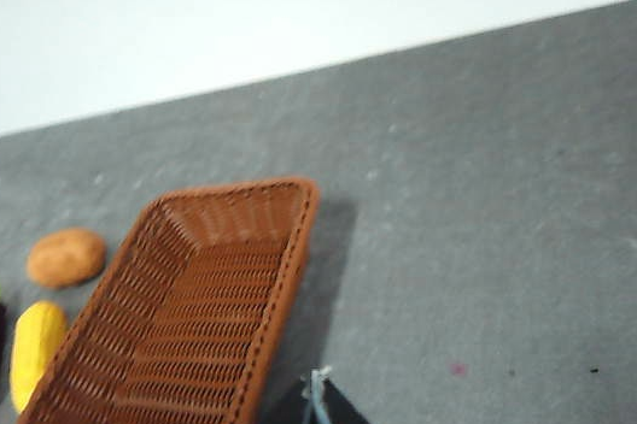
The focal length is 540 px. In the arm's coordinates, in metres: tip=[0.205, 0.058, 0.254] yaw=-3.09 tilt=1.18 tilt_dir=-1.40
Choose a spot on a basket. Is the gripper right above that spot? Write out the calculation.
Basket: pixel (183, 322)
Where the gripper would land: below the picture
Gap right in the picture ≈ -0.196 m
Gap up in the picture ≈ 0.260 m
Picture right, in the arm's axes = (cos(yaw), sin(yaw)) = (cos(-3.09), sin(-3.09)) = (-0.999, -0.052)
Picture up, in the arm's axes = (-sin(yaw), cos(yaw)) = (0.052, -0.999)
Move = gap right × picture right + gap up × picture up = -0.196 × (-0.999, -0.052) + 0.260 × (0.052, -0.999) = (0.209, -0.250) m
New position = tip + move = (0.205, 0.058) + (0.209, -0.250) = (0.414, -0.192) m
Length of the move = √(0.209² + (-0.250)²) = 0.326 m
Lined up (within 0.02 m)? 0.326 ≥ 0.02, so no
